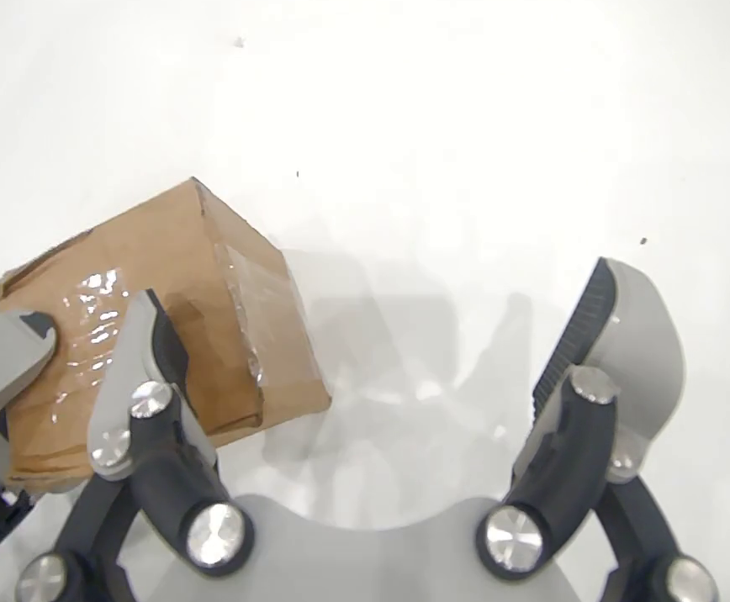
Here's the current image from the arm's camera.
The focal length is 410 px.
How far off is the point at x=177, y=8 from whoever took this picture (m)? 0.254 m
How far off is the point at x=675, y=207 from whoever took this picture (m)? 0.184 m
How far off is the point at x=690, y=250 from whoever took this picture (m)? 0.180 m
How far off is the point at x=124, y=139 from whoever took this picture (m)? 0.238 m
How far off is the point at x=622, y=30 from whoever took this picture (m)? 0.203 m
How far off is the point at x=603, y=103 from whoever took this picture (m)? 0.198 m
